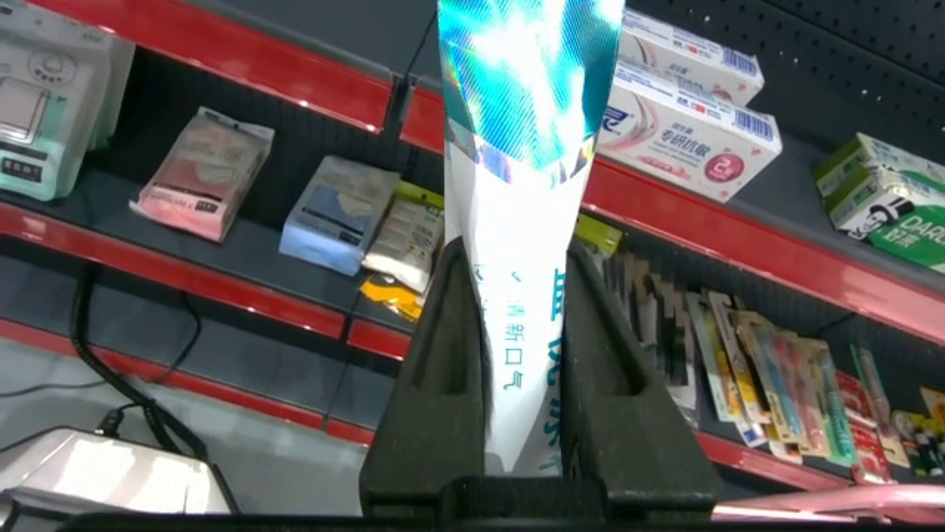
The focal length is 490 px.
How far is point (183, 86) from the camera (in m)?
0.803
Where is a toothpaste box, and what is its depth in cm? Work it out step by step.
Location: (677, 133)
Edges: (670, 180), (704, 94)
Size in the image = √((704 - 670)² + (180 - 94)²) = 92 px
Physical size ≈ 6.7 cm
Depth = focal length × physical size / size in the image = 490 × 6.7 / 92 = 35.7 cm
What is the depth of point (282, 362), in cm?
108.3
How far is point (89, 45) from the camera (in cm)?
67.5
